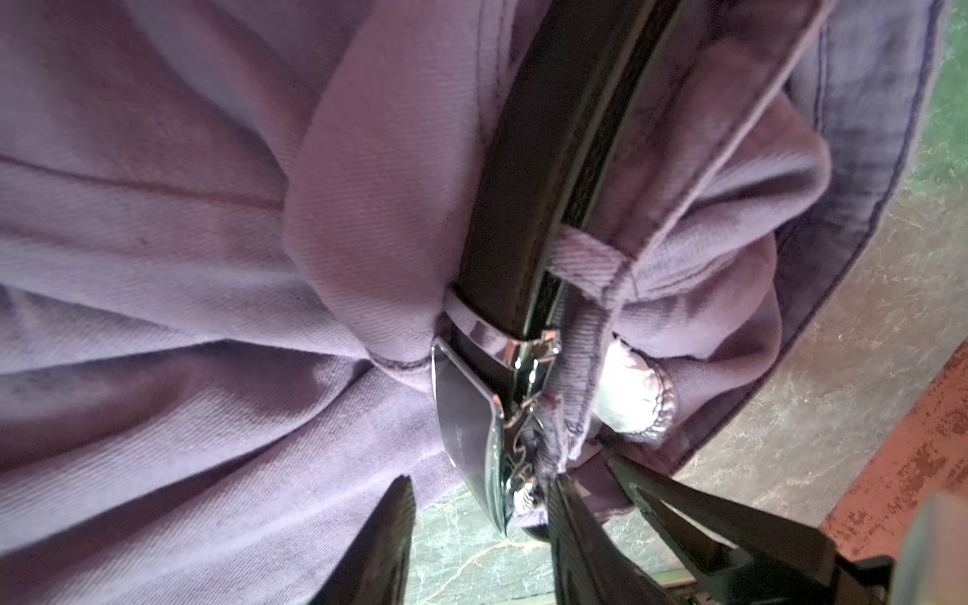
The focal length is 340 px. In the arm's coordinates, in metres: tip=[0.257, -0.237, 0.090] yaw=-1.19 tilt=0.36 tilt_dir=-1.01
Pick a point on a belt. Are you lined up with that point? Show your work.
Belt: at (583, 72)
Where the gripper would land: (439, 387)
Offset right in the image ~ 0.026 m
Offset up in the image ~ 0.096 m
Image right, in the arm's axes = (cos(yaw), sin(yaw)) = (cos(-1.19), sin(-1.19)) = (0.372, -0.928)
Image up, in the arm's axes = (-sin(yaw), cos(yaw)) = (0.928, 0.372)
Move = offset right * image right + offset up * image up = 0.026 * (0.372, -0.928) + 0.096 * (0.928, 0.372) = (0.099, 0.012) m
Goal = tip + move = (0.257, -0.237) + (0.099, 0.012) = (0.356, -0.225) m
Distance to move = sqrt(0.099**2 + 0.012**2) = 0.100 m
Lined up (within 0.02 m)? 0.100 >= 0.02, so no
